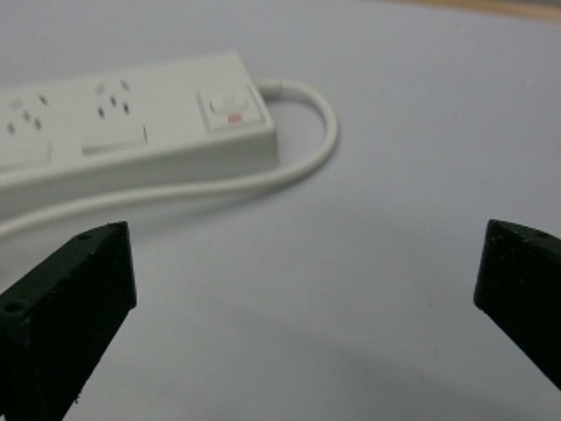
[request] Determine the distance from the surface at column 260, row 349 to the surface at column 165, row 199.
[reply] Around 7.7 cm.
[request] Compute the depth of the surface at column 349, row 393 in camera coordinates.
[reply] Around 12.7 cm.
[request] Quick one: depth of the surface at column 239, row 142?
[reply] Around 18.4 cm.
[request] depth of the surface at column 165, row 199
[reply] Around 16.9 cm.
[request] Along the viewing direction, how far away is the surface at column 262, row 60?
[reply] Around 27.8 cm.
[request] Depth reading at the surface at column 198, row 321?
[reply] Around 14.4 cm.
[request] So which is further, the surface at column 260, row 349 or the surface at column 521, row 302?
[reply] The surface at column 260, row 349.
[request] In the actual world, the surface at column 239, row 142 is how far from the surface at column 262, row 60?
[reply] Around 12.2 cm.
